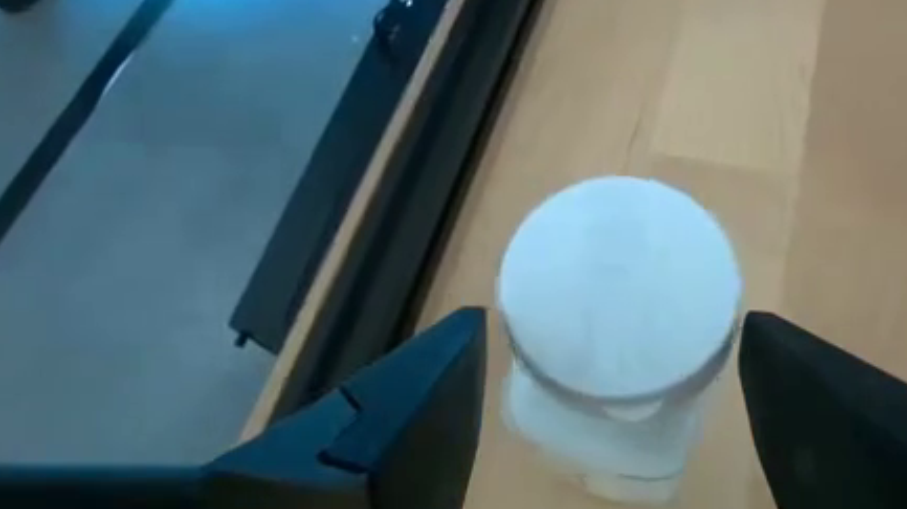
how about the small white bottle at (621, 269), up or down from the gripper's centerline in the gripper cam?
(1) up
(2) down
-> 1
